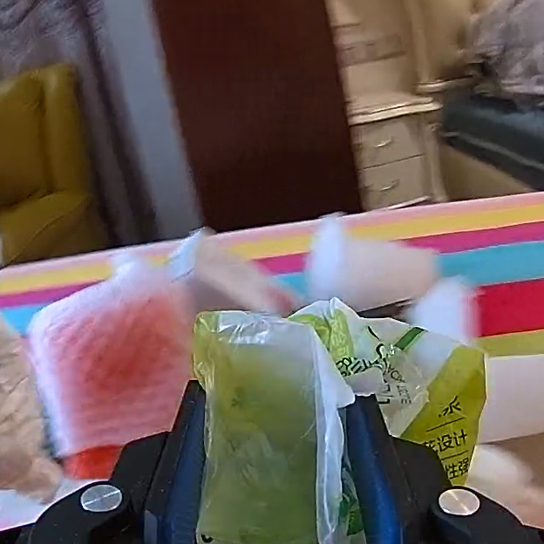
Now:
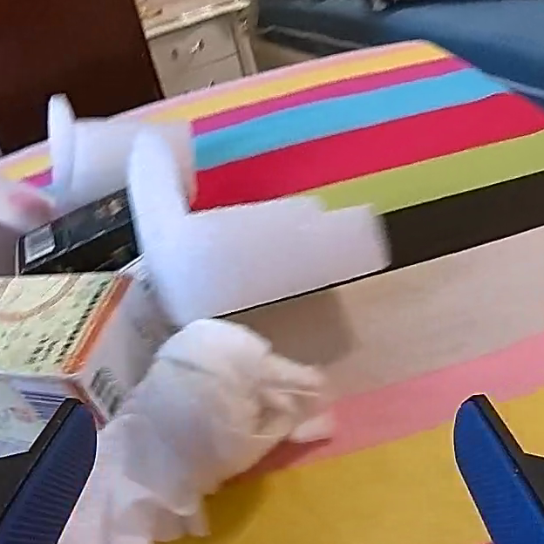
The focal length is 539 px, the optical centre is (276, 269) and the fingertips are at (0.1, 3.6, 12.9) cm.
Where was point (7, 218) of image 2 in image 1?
[262, 308]
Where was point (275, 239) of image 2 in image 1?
[543, 387]
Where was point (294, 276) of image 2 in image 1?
out of view
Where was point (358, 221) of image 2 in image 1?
out of view
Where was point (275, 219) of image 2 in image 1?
[543, 371]
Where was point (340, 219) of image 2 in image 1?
out of view
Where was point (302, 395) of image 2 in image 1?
[534, 513]
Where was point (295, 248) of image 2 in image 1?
out of view
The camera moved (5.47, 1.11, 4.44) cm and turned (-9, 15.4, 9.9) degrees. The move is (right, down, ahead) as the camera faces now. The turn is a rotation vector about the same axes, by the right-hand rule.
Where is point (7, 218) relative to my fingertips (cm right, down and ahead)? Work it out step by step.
Same point in image 1: (262, 308)
Lens distortion: too large to triangulate
Depth ≈ 26.4 cm
Right of the camera ≈ -14.5 cm
Down from the camera ≈ -2.7 cm
Offset = (right, down, depth) − fingertips = (-14.5, -2.7, 26.4) − (0.1, 3.6, 12.9) = (-14.6, -6.3, 13.5) cm
If I closed now, would that point be between the fingertips? no
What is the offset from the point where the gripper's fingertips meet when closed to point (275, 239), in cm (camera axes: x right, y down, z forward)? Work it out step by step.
Same point in image 1: (543, 387)
Lens distortion: too large to triangulate
Depth ≈ 18.4 cm
Right of the camera = (x − centre x) × depth / focal length = (275 − 276) × 18.4 / 539 = 0.0 cm
Down from the camera = (y − centre y) × depth / focal length = (239 − 269) × 18.4 / 539 = -1.0 cm
Offset = (right, down, depth) − fingertips = (0.0, -1.0, 18.4) − (0.1, 3.6, 12.9) = (-0.1, -4.6, 5.5) cm
If I closed now, would that point be between the fingertips? no
